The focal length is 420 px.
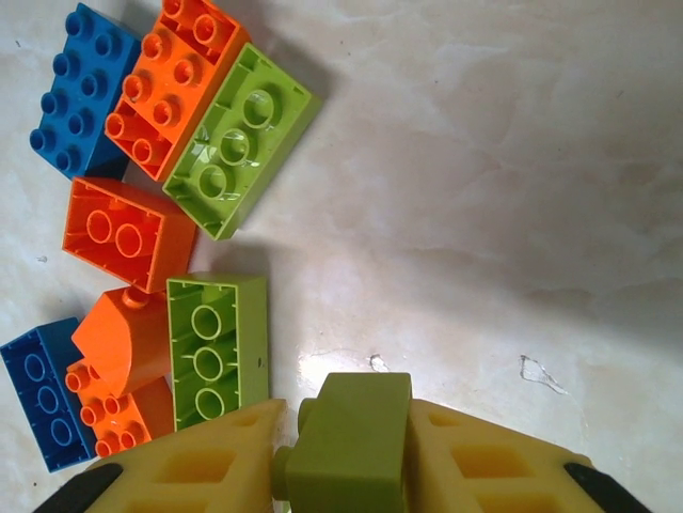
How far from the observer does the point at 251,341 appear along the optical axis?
153 mm

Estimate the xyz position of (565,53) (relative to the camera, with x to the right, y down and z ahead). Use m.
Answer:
(0.066, -0.061, 0.122)

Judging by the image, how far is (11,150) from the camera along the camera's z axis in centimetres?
20.9

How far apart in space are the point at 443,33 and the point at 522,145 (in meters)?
0.044

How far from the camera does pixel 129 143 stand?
0.161 m

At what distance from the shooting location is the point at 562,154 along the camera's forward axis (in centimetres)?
12.6

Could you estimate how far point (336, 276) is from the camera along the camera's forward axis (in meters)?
0.156

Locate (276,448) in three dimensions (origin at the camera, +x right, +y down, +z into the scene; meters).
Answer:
(-0.012, 0.035, 0.078)

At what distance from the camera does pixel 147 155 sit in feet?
0.512

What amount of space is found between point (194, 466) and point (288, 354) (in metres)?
0.096

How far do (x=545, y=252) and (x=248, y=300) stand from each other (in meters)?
0.101

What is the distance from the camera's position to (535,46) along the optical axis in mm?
125

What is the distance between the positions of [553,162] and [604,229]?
25 mm

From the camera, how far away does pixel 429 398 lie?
150 mm

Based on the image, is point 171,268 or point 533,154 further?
point 171,268

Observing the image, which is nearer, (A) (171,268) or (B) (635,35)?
(B) (635,35)

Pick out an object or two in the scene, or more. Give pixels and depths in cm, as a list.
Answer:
- small lime green lego [350, 444]: 7.4 cm

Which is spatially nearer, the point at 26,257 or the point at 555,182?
the point at 555,182
